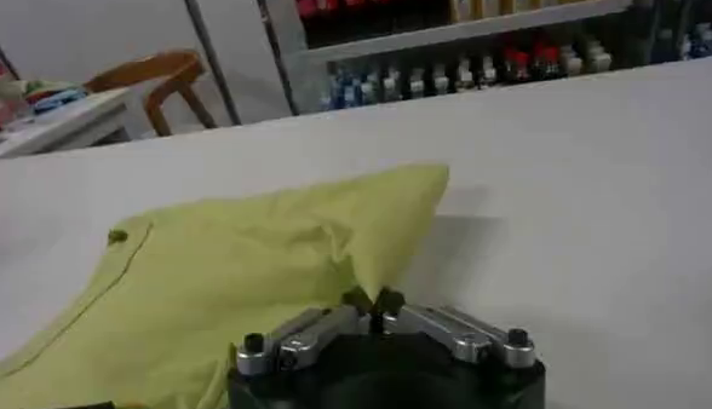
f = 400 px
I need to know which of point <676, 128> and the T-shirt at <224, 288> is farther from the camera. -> Point <676, 128>.
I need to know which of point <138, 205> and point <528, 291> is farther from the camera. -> Point <138, 205>.
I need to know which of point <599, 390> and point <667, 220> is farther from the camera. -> Point <667, 220>.
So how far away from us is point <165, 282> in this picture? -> Approx. 28.2 centimeters.
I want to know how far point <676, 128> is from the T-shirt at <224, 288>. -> Approx. 36.5 centimeters.
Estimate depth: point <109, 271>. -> Approx. 31.5 centimeters.
